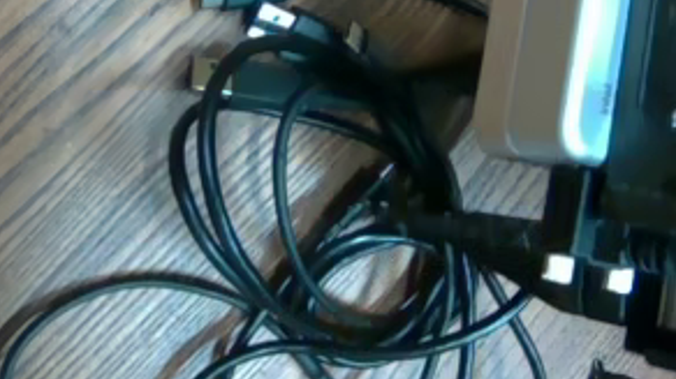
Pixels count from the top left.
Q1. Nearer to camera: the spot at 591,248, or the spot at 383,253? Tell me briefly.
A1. The spot at 591,248.

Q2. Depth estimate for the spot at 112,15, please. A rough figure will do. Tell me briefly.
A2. Maybe 9 inches.

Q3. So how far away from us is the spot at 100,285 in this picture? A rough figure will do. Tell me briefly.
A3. Roughly 9 inches.

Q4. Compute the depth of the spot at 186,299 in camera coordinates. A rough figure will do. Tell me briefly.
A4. Close to 10 inches.

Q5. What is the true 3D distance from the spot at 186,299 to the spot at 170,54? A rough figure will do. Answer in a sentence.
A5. I'd say 3 inches.

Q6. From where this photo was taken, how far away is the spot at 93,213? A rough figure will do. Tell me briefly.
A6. Close to 9 inches.

